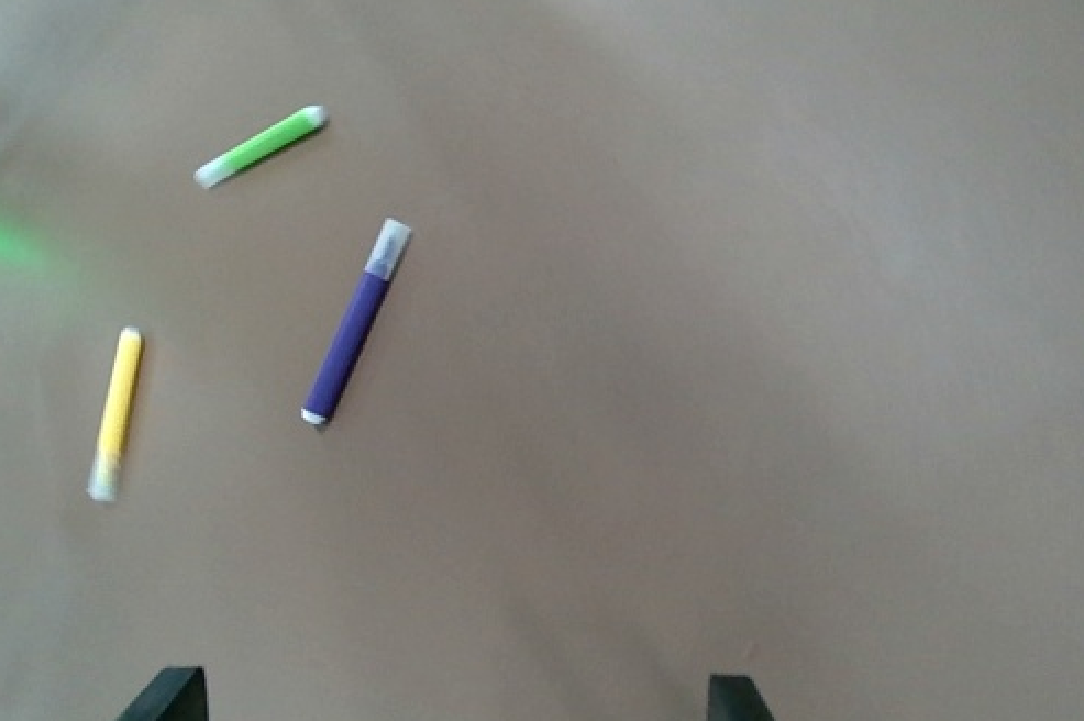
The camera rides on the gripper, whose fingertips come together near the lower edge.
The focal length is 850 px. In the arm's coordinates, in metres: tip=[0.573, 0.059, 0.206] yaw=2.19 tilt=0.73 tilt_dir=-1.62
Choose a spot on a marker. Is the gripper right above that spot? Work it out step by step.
Marker: pixel (368, 297)
Where the gripper would land: (802, 669)
Offset right in the picture ≈ -0.235 m
Offset up in the picture ≈ 0.213 m
Picture right, in the arm's axes = (cos(yaw), sin(yaw)) = (cos(2.19), sin(2.19)) = (-0.580, 0.814)
Picture up, in the arm's axes = (-sin(yaw), cos(yaw)) = (-0.814, -0.580)
Move = offset right · picture right + offset up · picture up = -0.235 · (-0.580, 0.814) + 0.213 · (-0.814, -0.580) = (-0.037, -0.315) m
New position = tip + move = (0.573, 0.059) + (-0.037, -0.315) = (0.536, -0.256) m
Length of the move = √((-0.037)² + (-0.315)²) = 0.317 m
Lined up (within 0.02 m)? 0.317 ≥ 0.02, so no
